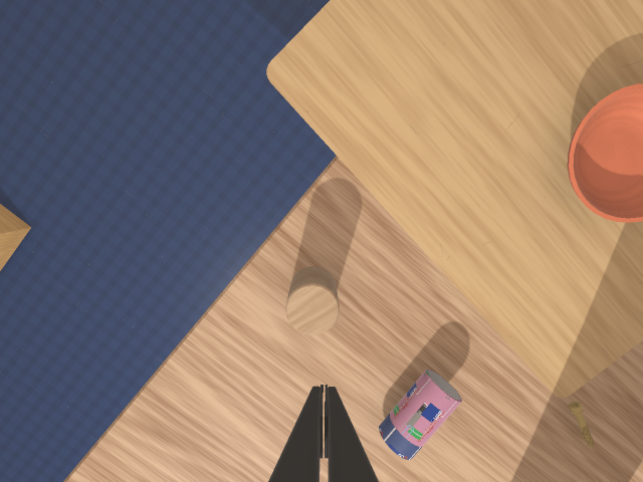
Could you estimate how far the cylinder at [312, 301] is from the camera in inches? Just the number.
10
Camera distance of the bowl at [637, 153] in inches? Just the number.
11
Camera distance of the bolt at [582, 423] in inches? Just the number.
12
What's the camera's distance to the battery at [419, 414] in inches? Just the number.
11
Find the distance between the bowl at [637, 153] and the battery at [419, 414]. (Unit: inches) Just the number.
10
